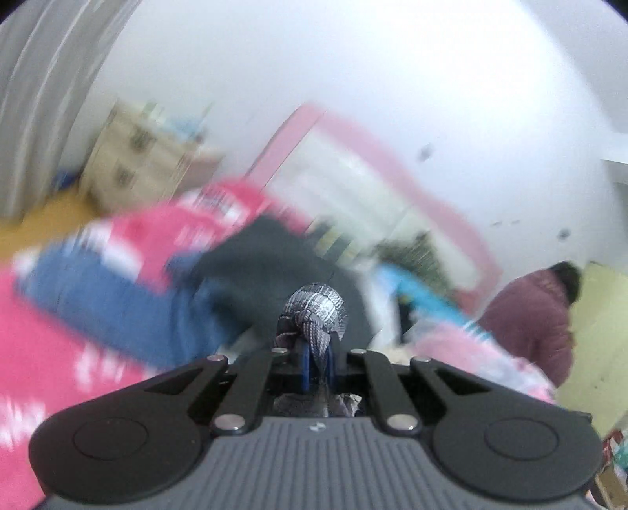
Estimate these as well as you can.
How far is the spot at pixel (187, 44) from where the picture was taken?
113.1 cm
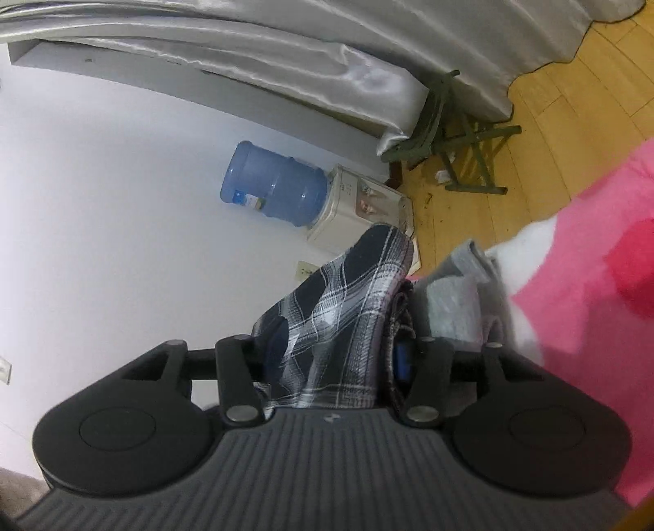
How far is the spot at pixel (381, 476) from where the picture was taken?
4.3 cm
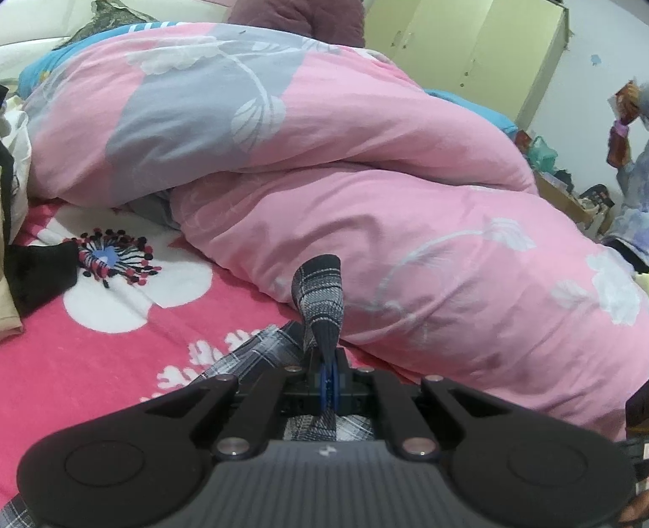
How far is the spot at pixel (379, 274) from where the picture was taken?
20.3 cm
